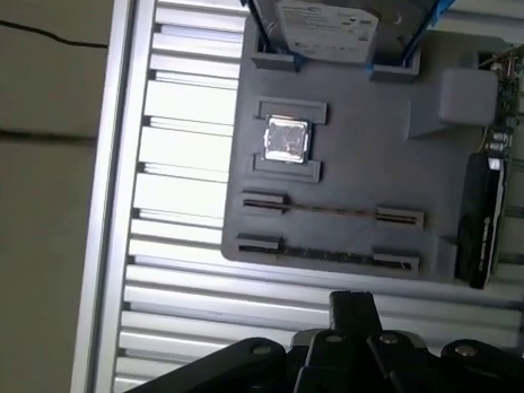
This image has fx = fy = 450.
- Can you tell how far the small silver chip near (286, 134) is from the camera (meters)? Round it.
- Estimated at 0.35 meters.
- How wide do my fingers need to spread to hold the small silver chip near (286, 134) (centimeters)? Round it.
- Around 3 centimeters across.
